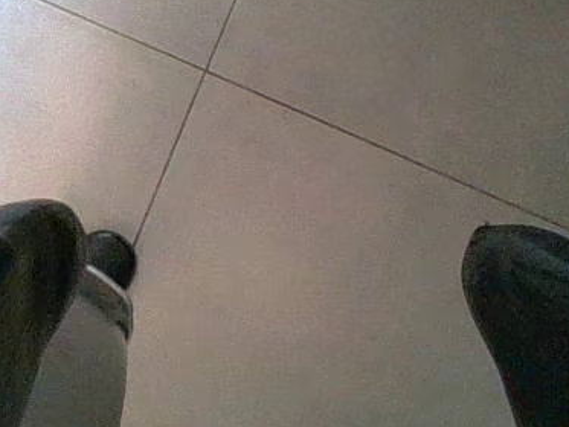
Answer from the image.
**Question:** Which of the spot at 249,200 or the spot at 505,314 is the shorter distance from the camera?
**Answer:** The spot at 505,314.

**Question:** Guess how far the spot at 83,14 is from the lens.
**Answer:** 0.542 meters.

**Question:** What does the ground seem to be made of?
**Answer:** It seems to be made of large, smooth tiles, perhaps ceramic or stone.

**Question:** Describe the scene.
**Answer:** The camera looks down at a plain floor with large tiles and thin dark lines between them. Dark gripper fingers come in at the lower left and right edges. Beside the left one is a grey object with a dark, rounded top.

**Question:** is the spot at 199,124 closer than 0.2 meters to the camera
**Answer:** No.

**Question:** If I'm looking through this camera, how far away is the floor near 371,3?
**Answer:** 0.588 meters.

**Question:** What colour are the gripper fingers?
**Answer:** The gripper fingers are black or very dark grey.

